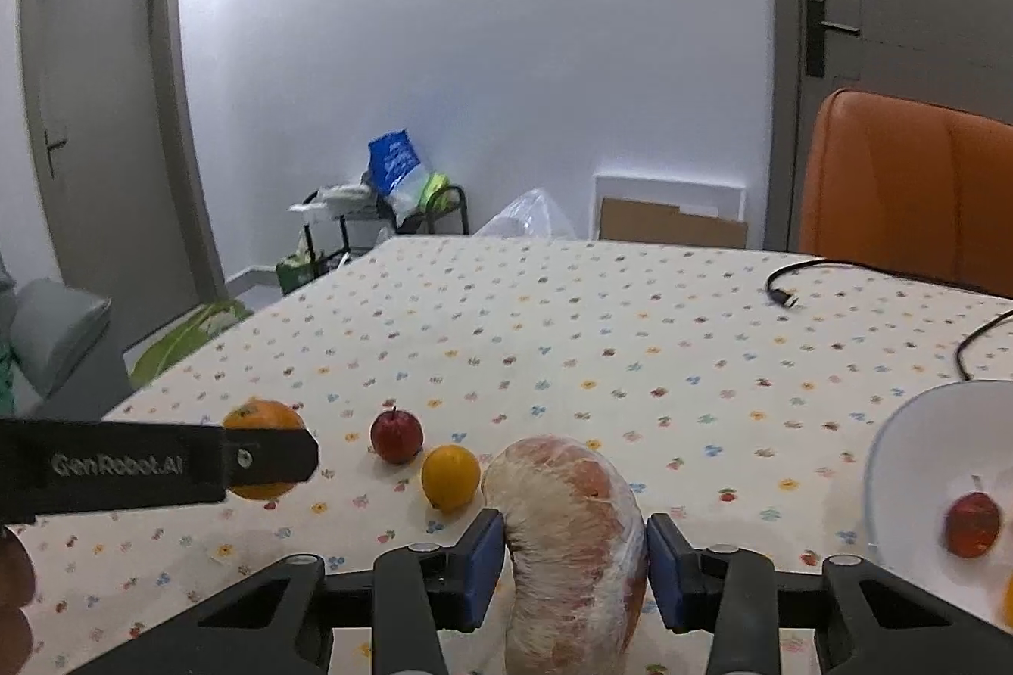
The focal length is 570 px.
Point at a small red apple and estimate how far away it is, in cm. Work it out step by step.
Pixel: (396, 436)
Endpoints: (377, 456), (416, 417)
Span in the image = sqrt((416 - 377)^2 + (456 - 417)^2) = 55 px
True span: about 2.5 cm
Distance = focal length * true span / span in the image = 570 * 2.5 / 55 = 25.9 cm
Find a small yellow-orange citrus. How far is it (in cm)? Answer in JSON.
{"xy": [450, 477], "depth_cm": 21.8}
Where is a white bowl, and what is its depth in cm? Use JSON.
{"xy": [918, 433], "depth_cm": 19.8}
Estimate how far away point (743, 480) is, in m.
0.230
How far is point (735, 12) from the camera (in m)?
1.265
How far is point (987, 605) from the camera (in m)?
0.156
